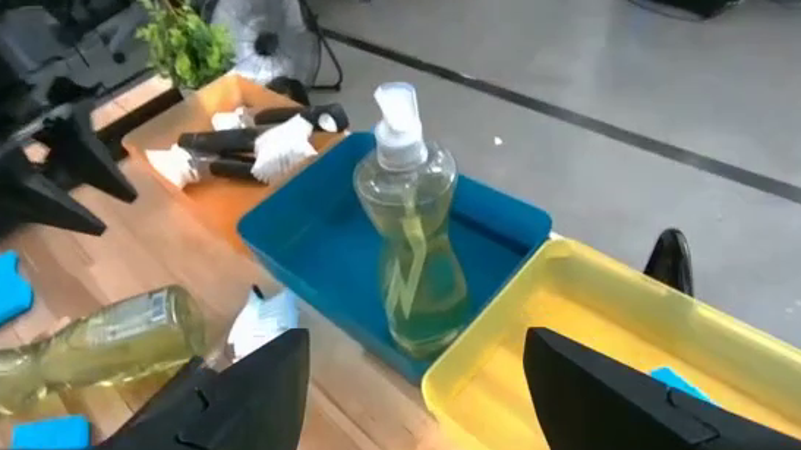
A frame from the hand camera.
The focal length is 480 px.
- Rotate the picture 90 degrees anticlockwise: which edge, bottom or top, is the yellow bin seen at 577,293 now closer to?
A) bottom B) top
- B)
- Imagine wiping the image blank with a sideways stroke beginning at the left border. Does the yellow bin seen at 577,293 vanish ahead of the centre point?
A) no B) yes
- A)
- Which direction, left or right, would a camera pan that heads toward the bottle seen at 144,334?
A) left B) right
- A)
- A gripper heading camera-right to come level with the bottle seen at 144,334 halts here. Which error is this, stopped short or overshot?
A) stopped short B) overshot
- B)
